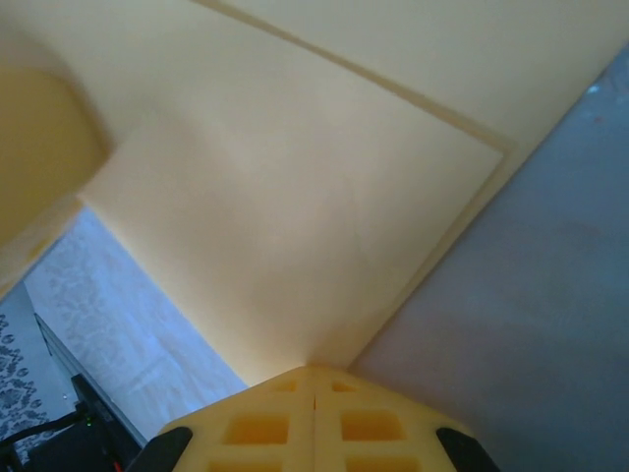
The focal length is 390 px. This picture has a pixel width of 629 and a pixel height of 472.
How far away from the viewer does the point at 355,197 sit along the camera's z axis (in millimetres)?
75

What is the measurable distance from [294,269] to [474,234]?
4.6 cm

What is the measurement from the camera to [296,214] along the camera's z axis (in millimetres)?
89

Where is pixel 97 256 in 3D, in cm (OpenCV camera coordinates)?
(-12.2, 0.9, 21.6)

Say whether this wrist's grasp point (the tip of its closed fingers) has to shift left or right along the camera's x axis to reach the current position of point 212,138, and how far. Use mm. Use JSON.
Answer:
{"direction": "left", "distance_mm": 28}

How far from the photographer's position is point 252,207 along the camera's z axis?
10.0cm

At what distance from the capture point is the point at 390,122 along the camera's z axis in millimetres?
65

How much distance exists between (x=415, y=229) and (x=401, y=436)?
0.04 m

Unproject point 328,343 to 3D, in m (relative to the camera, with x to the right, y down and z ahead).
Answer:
(0.003, 0.025, 0.094)

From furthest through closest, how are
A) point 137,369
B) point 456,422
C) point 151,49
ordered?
point 137,369 → point 151,49 → point 456,422

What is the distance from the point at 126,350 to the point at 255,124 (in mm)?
204

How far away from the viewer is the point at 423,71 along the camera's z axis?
5.9cm

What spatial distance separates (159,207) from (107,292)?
0.380ft

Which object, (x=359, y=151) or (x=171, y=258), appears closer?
(x=359, y=151)

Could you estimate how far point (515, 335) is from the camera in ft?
0.20

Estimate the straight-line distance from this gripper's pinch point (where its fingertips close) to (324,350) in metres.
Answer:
0.009

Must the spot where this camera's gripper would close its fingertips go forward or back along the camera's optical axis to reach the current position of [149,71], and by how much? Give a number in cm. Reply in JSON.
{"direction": "forward", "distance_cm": 2.1}

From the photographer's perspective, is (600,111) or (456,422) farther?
(456,422)

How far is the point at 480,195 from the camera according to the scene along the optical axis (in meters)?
0.06

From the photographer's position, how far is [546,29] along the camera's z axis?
46 millimetres

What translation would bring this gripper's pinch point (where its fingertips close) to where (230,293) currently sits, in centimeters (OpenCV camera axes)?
(-2.7, -1.9, 2.8)

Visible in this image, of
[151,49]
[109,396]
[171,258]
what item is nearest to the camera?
[151,49]

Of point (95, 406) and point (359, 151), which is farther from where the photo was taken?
point (95, 406)

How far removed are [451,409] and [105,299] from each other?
0.22 meters

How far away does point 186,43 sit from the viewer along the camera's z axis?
0.322 feet

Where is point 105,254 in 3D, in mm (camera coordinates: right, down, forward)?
(-111, 7, 204)

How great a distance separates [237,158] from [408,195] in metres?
0.05
